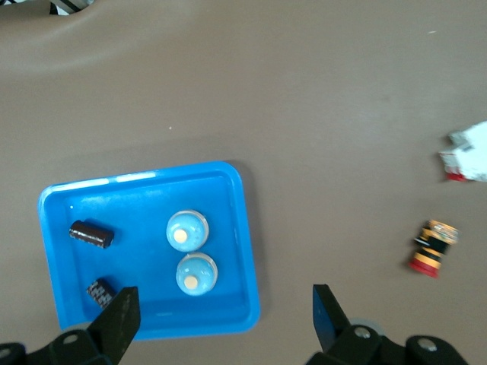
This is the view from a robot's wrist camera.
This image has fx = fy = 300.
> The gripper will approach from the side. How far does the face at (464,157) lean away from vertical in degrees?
approx. 89 degrees
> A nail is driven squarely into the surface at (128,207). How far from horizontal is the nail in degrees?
approx. 89 degrees
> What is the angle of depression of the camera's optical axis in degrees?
approx. 82 degrees
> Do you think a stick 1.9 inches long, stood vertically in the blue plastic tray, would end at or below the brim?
nope
